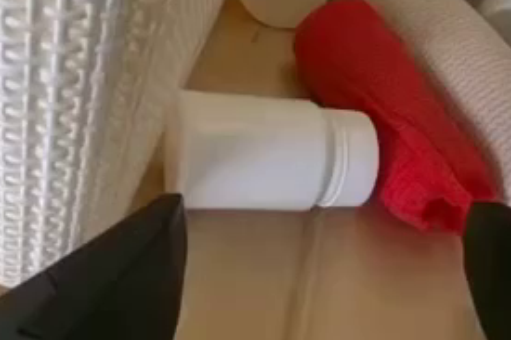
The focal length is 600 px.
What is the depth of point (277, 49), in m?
0.285
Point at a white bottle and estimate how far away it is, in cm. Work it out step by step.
Pixel: (262, 153)
Edges: (166, 150), (378, 150)
Size in the image = 378 - 166 = 212 px
Physical size ≈ 7.4 cm
Distance from the camera = focal length · physical size / size in the image = 600 · 7.4 / 212 = 20.9 cm
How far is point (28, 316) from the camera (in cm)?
6.3
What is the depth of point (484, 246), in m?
0.097
